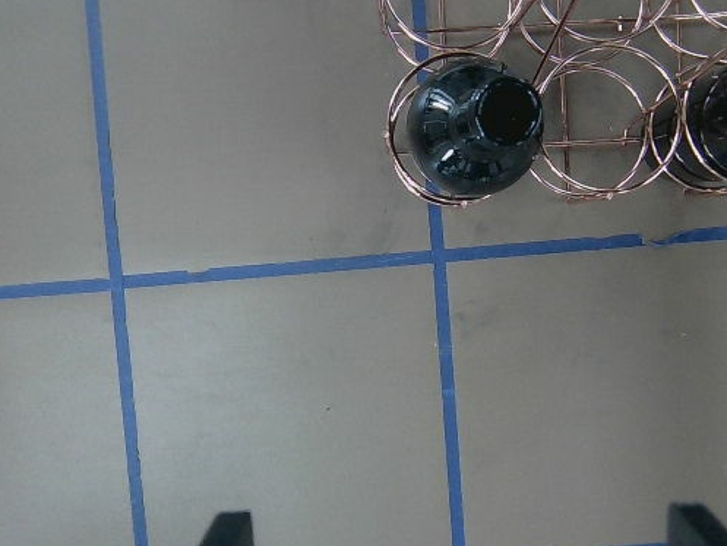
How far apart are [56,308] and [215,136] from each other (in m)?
0.18

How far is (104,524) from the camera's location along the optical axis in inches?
21.27

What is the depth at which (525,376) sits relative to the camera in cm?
51.3

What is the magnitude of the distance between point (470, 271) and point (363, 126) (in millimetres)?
135

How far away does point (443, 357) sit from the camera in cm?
51.6

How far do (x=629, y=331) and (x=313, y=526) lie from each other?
0.28 meters

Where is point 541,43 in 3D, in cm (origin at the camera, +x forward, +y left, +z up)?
(50.1, -13.3, 17.2)

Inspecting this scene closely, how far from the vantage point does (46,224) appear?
53.1 cm

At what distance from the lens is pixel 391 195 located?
0.51 meters

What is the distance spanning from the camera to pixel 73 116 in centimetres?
52.5

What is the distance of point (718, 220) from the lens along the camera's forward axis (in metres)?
0.50

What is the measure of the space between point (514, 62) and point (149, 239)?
305 mm

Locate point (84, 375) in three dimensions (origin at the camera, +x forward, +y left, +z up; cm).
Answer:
(53.5, 21.3, -7.8)

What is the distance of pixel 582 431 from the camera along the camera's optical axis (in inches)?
20.16

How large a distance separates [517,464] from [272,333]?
0.21m

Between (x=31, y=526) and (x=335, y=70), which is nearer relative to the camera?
(x=335, y=70)

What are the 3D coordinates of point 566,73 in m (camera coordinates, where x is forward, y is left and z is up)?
(0.500, -0.152, 0.149)

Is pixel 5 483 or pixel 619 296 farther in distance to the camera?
pixel 5 483

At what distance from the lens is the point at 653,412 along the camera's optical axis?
0.51 metres

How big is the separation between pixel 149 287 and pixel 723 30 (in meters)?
0.47
